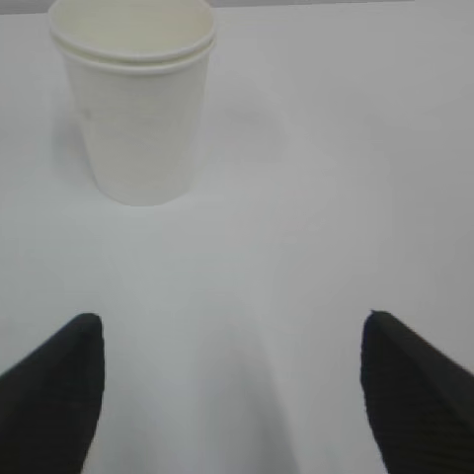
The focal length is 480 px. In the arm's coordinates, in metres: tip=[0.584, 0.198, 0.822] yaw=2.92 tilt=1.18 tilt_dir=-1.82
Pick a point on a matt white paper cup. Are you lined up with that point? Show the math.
Matt white paper cup: pixel (136, 54)
Going straight down, the gripper lands at: (215, 450)
Gap right in the picture ~ -0.039 m
Gap up in the picture ~ 0.110 m
Picture right, in the arm's axes = (cos(yaw), sin(yaw)) = (cos(2.92), sin(2.92)) = (-0.976, 0.220)
Picture up, in the arm's axes = (-sin(yaw), cos(yaw)) = (-0.220, -0.976)
Move = gap right * picture right + gap up * picture up = -0.039 * (-0.976, 0.220) + 0.110 * (-0.220, -0.976) = (0.014, -0.116) m
Target = tip + move = (0.584, 0.198) + (0.014, -0.116) = (0.598, 0.082) m
Distance to move = sqrt(0.014**2 + (-0.116)**2) = 0.117 m
Lined up (within 0.02 m)? 0.117 >= 0.02, so no
